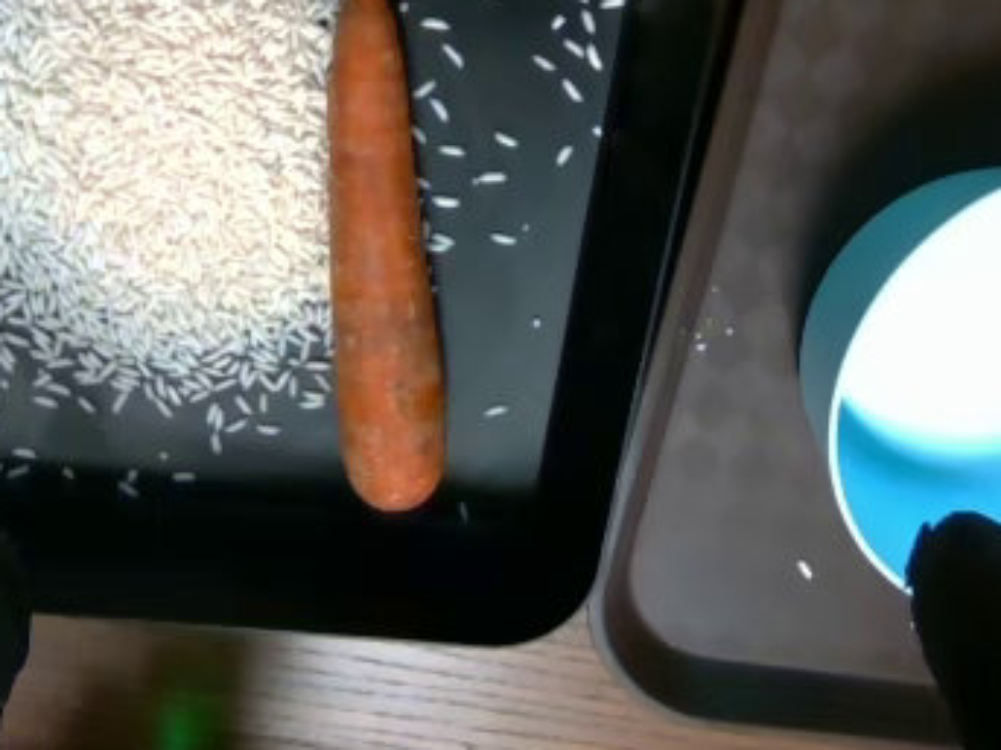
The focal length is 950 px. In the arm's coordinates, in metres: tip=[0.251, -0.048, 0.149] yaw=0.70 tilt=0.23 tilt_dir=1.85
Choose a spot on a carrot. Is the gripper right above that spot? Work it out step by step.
Carrot: at (386, 339)
Going straight down, the gripper lands at: (406, 237)
Error right in the picture ≈ -0.005 m
Error up in the picture ≈ -0.025 m
Picture right, in the arm's axes = (cos(yaw), sin(yaw)) = (cos(0.70), sin(0.70)) = (0.765, 0.644)
Picture up, in the arm's axes = (-sin(yaw), cos(yaw)) = (-0.644, 0.765)
Move = error right * picture right + error up * picture up = -0.005 * (0.765, 0.644) + (-0.025) * (-0.644, 0.765) = (0.012, -0.022) m
Target = tip + move = (0.251, -0.048) + (0.012, -0.022) = (0.263, -0.070) m
Length of the move = sqrt(0.012^2 + (-0.022)^2) = 0.025 m
Lined up (within 0.02 m)? 0.025 >= 0.02, so no
